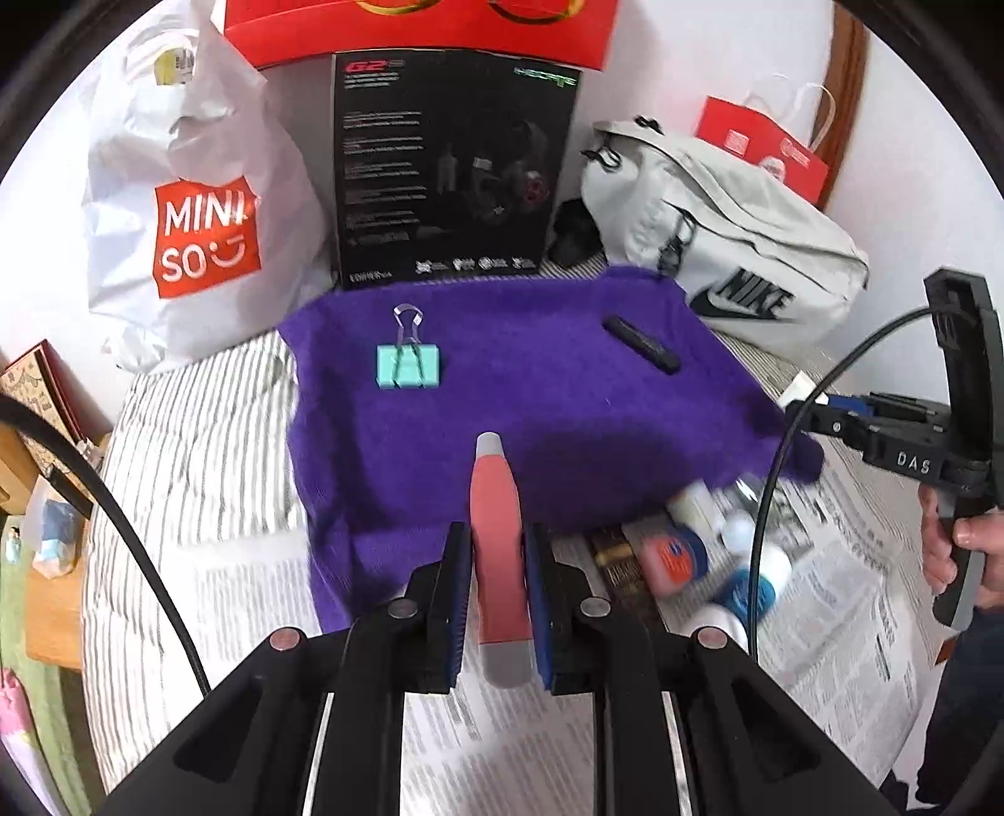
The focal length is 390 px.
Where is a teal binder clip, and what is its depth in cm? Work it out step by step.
Pixel: (410, 373)
Endpoints: (377, 346), (437, 346)
Size in pixels = 437 - 377 = 60 px
Actual size ≈ 4.1 cm
Depth = focal length × actual size / size in pixels = 390 × 4.1 / 60 = 26.6 cm
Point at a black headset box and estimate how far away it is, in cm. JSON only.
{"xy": [451, 170], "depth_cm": 27.2}
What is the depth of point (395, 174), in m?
0.259
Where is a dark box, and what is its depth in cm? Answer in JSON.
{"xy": [621, 558], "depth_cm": 19.1}
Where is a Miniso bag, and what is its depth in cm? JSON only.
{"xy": [199, 213], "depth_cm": 16.2}
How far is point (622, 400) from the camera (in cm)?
27.4
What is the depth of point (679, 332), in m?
0.328
